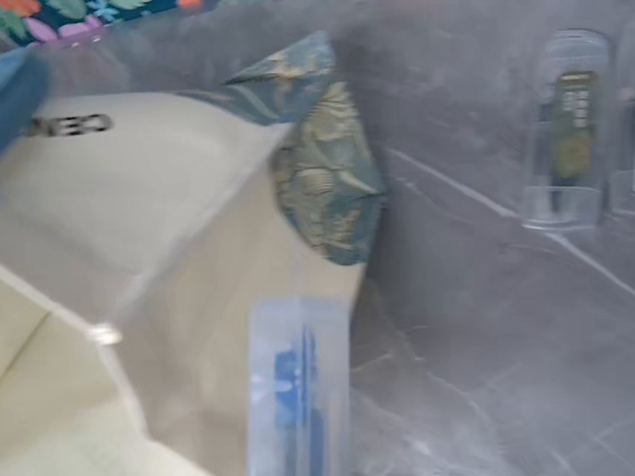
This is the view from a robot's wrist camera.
(1) In terms of distance from the camera, does the canvas bag @ 27,269 exceed the grey marble table @ 588,454? Write 1 for yes and 0 for no.
Solution: 0
(2) Pixel 498,301 is how far from the camera?
Solution: 325 mm.
(3) Work out how far pixel 92,63 is from the camera's viewpoint.
Solution: 620 mm.
